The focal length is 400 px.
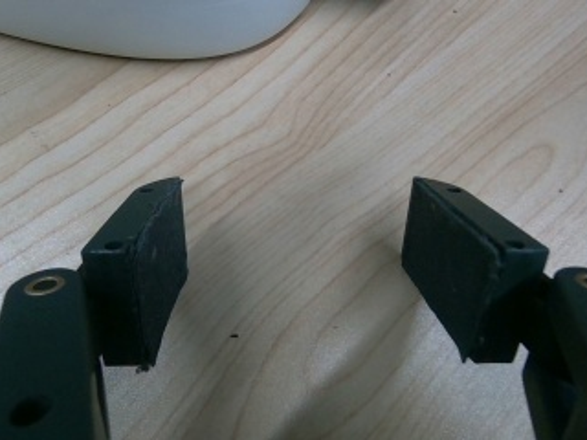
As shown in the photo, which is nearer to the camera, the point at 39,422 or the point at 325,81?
the point at 39,422

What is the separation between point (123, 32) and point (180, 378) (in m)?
0.110

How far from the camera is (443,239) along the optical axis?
0.257 feet

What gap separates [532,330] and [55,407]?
0.229 ft

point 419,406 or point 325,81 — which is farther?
point 325,81

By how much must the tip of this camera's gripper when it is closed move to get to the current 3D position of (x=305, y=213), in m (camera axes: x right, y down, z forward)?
(0.000, -0.004, 0.002)

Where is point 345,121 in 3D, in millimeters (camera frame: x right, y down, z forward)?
(17, -32, 129)

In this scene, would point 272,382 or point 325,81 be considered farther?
point 325,81

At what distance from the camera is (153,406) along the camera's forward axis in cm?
8.9

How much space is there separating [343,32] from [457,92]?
0.046 metres

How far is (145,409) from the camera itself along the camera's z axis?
3.50 inches

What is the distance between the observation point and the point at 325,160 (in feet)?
0.400

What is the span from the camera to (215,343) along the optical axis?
3.80 inches

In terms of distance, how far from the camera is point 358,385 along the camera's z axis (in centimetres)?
9.4

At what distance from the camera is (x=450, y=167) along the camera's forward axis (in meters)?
0.124

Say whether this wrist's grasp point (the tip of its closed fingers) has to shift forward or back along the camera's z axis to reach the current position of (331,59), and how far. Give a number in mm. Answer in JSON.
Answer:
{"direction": "forward", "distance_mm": 29}

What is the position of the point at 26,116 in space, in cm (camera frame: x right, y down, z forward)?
(-8.6, -3.4, 12.3)

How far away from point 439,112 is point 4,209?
5.37 inches

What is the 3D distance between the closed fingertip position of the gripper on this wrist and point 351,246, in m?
0.014

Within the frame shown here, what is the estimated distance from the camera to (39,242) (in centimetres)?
10.5

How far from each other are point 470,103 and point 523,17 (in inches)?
2.07

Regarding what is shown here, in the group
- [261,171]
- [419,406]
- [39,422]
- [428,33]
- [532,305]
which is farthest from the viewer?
[428,33]

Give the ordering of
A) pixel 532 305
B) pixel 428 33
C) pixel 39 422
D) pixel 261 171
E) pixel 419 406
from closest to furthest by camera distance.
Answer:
1. pixel 39 422
2. pixel 532 305
3. pixel 419 406
4. pixel 261 171
5. pixel 428 33

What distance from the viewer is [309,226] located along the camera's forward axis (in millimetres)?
112

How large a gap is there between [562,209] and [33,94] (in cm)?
16.9

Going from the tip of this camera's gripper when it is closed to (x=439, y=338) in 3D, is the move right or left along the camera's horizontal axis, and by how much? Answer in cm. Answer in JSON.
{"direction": "right", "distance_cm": 3.3}

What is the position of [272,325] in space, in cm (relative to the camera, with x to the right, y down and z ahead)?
(-0.5, 2.6, 9.9)
